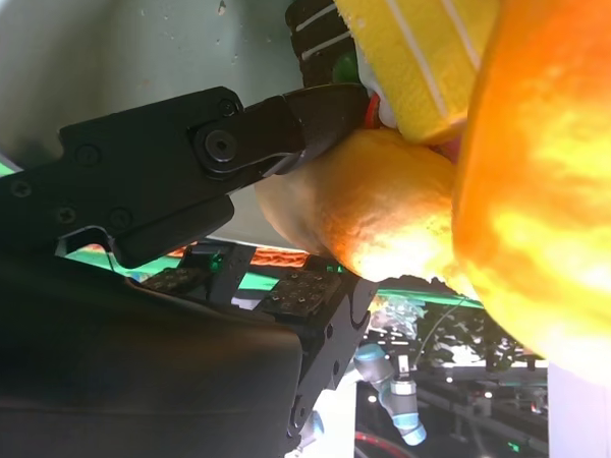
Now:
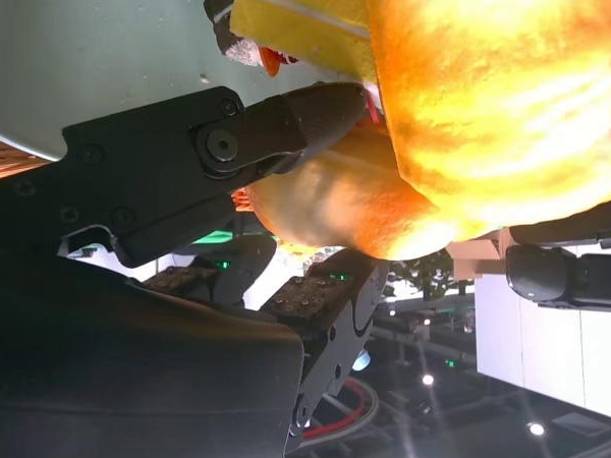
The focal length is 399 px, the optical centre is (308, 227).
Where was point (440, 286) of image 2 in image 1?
[505, 357]
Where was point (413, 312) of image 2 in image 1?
[473, 382]
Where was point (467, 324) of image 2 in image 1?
[536, 403]
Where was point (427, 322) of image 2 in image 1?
[488, 394]
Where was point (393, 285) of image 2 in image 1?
[452, 350]
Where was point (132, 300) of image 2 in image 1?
on the gripper
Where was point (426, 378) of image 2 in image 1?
out of view
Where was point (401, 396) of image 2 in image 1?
out of view
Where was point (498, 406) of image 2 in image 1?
out of view
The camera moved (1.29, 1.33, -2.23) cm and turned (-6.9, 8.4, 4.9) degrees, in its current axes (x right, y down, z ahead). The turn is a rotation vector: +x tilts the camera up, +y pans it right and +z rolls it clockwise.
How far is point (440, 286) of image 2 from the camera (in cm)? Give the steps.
Match in image 1: (505, 357)
Lens distortion: small
Corrected for the turn = (505, 357) rotated by (6.9, -8.4, -4.9) degrees = (440, 286)
Parallax in x = 440 − 440 = 0 px, too small to triangulate
Estimated depth ≈ 466.8 cm
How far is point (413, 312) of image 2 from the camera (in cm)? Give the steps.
Match in image 1: (473, 382)
Lens distortion: small
Corrected for the turn = (473, 382) rotated by (6.9, -8.4, -4.9) degrees = (413, 312)
Parallax in x = 413 − 413 = 0 px, too small to triangulate
Estimated depth ≈ 593.8 cm
